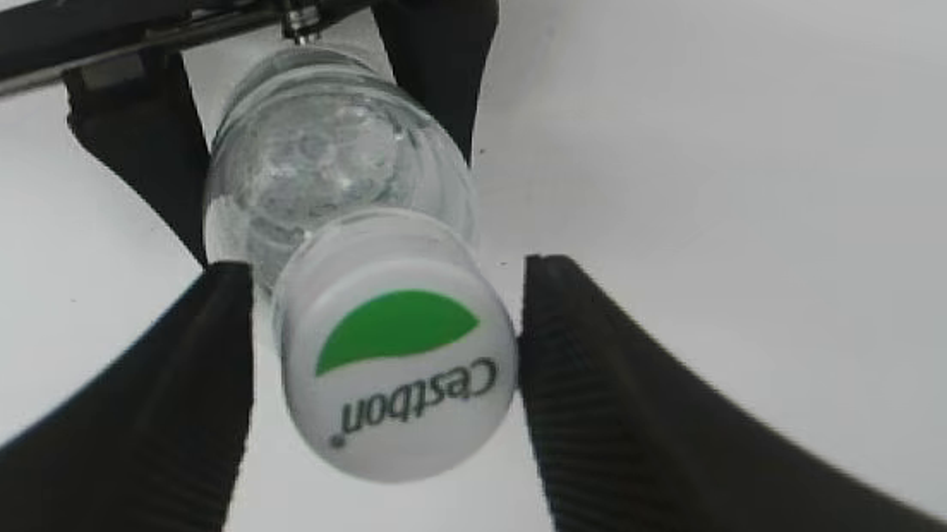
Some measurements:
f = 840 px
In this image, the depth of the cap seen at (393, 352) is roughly 0.104 metres.
